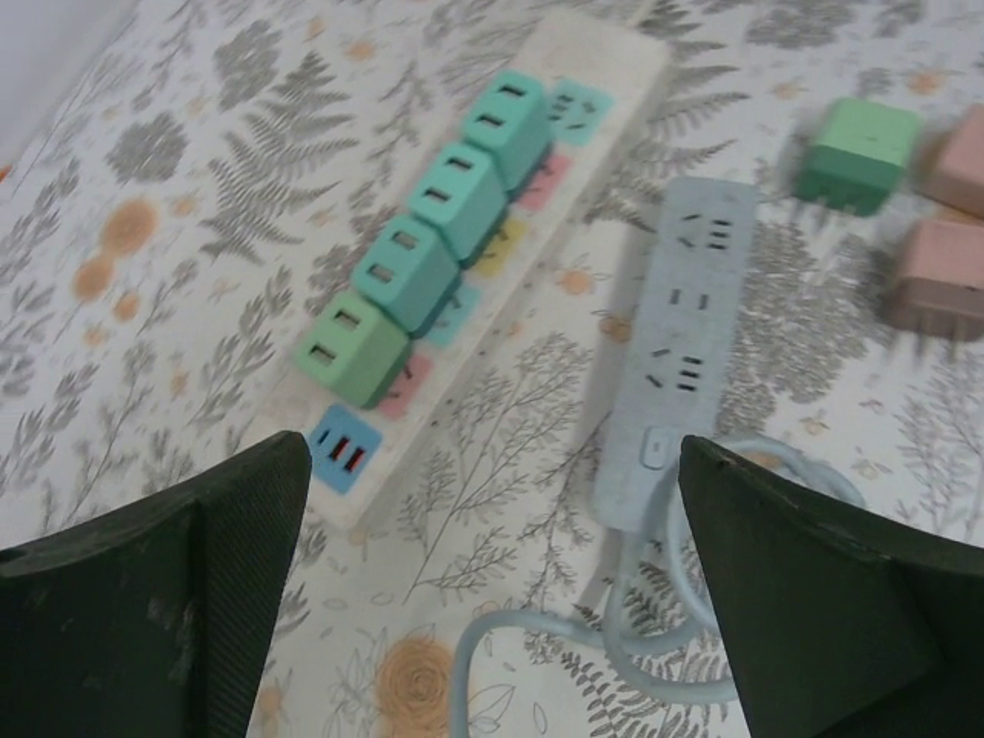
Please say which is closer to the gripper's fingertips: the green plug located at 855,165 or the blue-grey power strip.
the blue-grey power strip
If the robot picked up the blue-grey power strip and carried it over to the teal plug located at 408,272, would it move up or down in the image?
up
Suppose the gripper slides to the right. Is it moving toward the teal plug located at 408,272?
no
